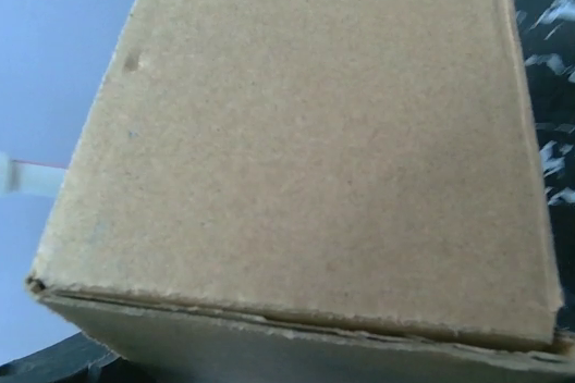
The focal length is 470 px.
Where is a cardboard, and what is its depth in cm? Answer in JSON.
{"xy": [295, 248], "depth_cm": 6.4}
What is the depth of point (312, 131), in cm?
7.3
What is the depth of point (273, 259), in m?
0.064
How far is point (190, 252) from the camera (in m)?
0.065
